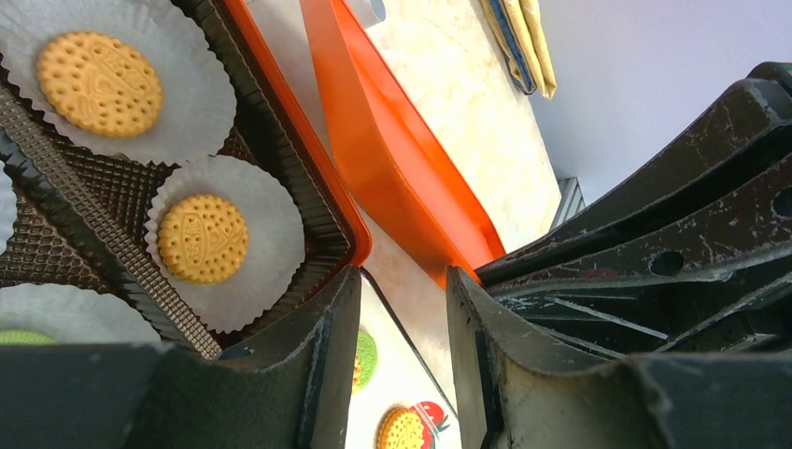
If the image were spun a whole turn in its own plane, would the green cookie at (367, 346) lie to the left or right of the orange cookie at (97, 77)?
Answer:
right
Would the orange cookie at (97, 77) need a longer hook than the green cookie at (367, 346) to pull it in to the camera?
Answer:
no
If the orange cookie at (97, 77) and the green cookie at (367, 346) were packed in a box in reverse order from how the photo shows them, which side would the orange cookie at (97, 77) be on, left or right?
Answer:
right
